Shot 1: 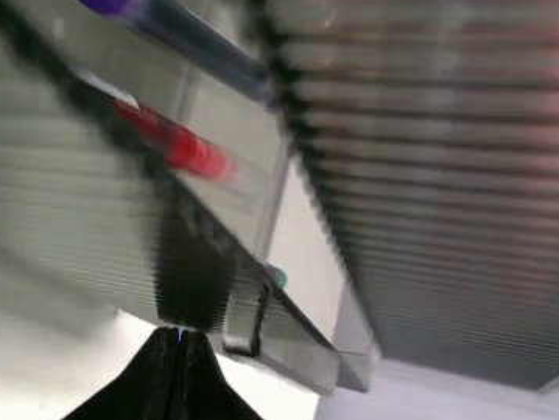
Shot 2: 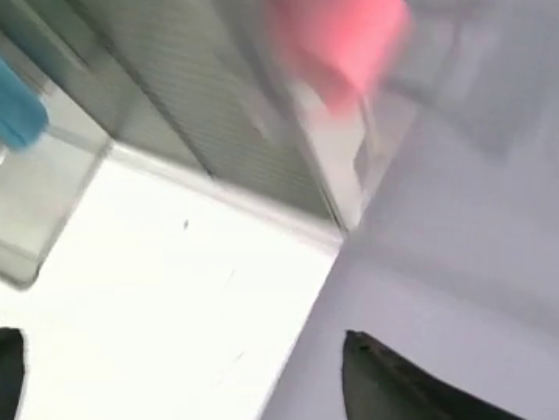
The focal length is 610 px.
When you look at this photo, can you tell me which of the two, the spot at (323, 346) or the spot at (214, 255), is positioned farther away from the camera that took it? spot at (323, 346)
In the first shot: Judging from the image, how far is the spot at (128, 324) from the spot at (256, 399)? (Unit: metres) 0.244
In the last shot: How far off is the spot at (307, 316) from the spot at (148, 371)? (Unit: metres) 0.350
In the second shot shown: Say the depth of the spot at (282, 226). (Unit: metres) 0.596
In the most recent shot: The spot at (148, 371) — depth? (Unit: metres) 0.457
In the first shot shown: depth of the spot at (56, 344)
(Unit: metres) 0.211
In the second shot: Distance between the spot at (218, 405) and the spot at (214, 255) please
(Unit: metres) 0.206
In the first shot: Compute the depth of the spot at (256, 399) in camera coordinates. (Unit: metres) 0.477
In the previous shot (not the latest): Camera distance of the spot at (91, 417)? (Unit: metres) 0.084
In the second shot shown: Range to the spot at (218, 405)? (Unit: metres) 0.612
